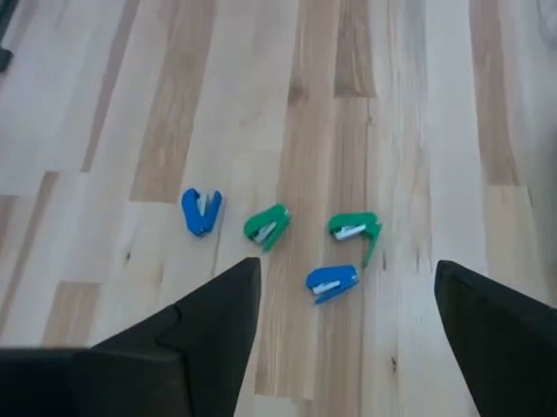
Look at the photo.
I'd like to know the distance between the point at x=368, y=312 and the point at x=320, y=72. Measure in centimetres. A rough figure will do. 23
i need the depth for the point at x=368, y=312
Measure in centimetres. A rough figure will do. 28
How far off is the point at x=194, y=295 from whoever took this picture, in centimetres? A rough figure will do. 8
